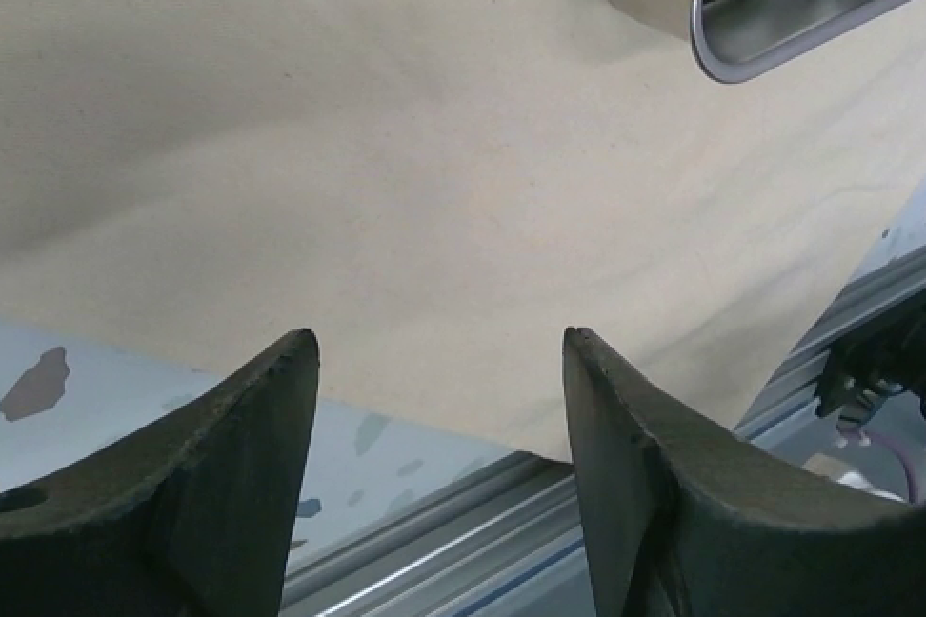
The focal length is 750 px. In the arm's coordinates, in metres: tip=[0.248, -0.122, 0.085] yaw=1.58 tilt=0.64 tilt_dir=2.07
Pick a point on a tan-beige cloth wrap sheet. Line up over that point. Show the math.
Tan-beige cloth wrap sheet: pixel (248, 50)
Spot straight below the gripper: (296, 180)
Gap right in the picture ≈ -0.008 m
Gap up in the picture ≈ 0.038 m
Picture right, in the arm's axes = (cos(yaw), sin(yaw)) = (cos(1.58), sin(1.58)) = (-0.009, 1.000)
Picture up, in the arm's axes = (-sin(yaw), cos(yaw)) = (-1.000, -0.009)
Move = gap right × picture right + gap up × picture up = -0.008 × (-0.009, 1.000) + 0.038 × (-1.000, -0.009) = (-0.038, -0.008) m
Goal = tip + move = (0.248, -0.122) + (-0.038, -0.008) = (0.210, -0.130) m
Distance to move = √((-0.038)² + (-0.008)²) = 0.039 m
Already lined up (within 0.02 m)? 0.039 ≥ 0.02, so no
